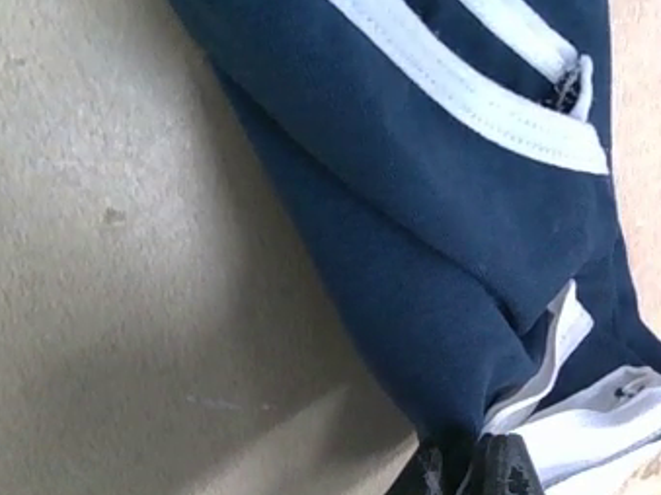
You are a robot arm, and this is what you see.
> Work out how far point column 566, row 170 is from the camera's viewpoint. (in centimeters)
15.1 cm from the camera.
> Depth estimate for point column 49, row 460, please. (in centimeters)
Maybe 13.8 cm.
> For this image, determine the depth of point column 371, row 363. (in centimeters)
Maybe 14.2 cm.
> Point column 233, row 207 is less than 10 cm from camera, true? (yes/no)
No.
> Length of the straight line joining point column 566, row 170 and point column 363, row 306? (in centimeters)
My estimate is 4.6 cm.
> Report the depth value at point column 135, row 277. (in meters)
0.138 m from the camera.
